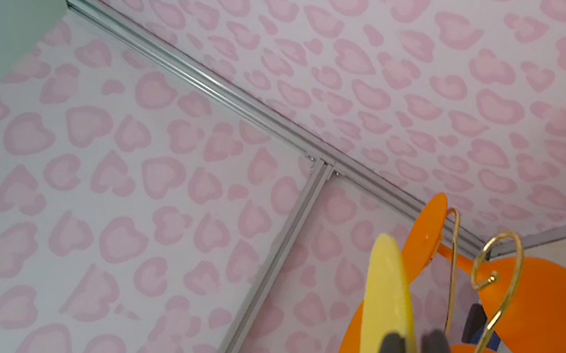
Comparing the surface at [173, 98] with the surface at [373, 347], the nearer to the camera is the surface at [373, 347].
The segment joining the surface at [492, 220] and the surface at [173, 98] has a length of 662 mm.
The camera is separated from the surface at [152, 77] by 983 mm.
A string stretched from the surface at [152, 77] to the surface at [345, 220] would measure 456 mm.
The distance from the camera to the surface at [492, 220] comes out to 884 mm.
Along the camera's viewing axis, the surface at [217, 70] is 965 mm out.
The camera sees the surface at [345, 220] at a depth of 985 mm.
